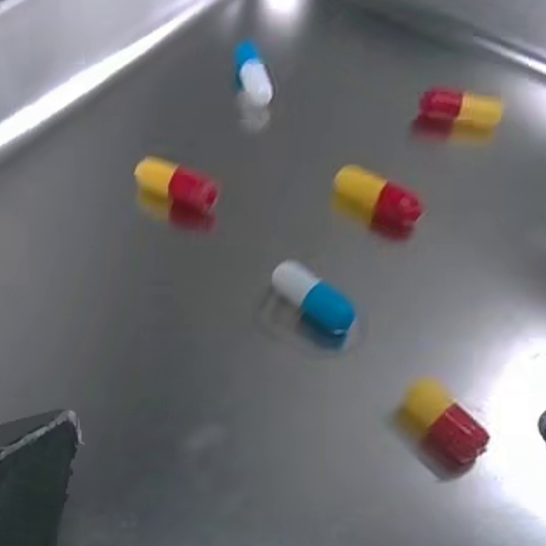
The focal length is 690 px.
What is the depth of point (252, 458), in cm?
12.4
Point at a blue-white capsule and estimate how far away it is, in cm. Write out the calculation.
Position in the image: (323, 304)
Edge pixels: (274, 272), (351, 326)
Apparent size = sqrt((351 - 274)^2 + (326 - 272)^2) = 94 px
Actual size ≈ 2.1 cm
Depth = focal length * actual size / apparent size = 690 * 2.1 / 94 = 15.4 cm
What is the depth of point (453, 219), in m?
0.168
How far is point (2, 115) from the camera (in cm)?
16.5
